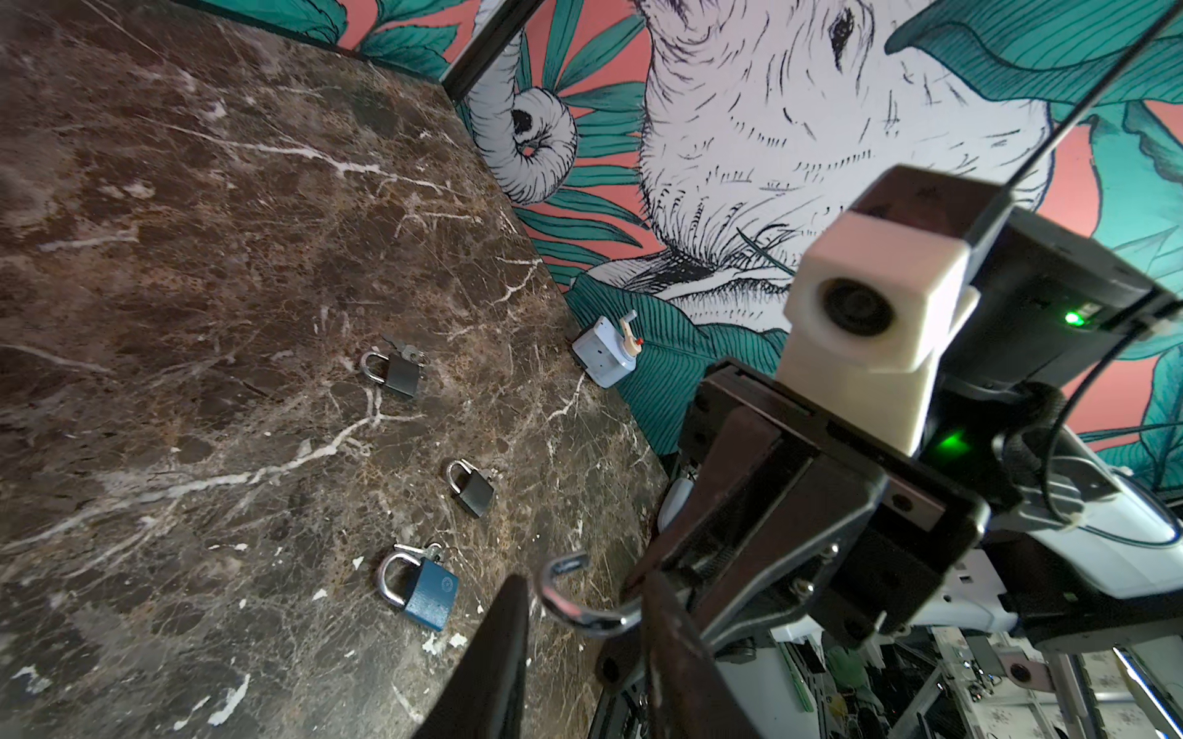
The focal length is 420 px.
**Which is at less depth: the black padlock seen at (474,494) or the blue padlock seen at (433,583)?**
blue padlock

**The blue padlock seen at (433,583), length end to end in cm? Digits only.**
6

**Length of the straight line joining the blue padlock seen at (433,583) and the black padlock seen at (474,494) in cm? Digits only.**
8

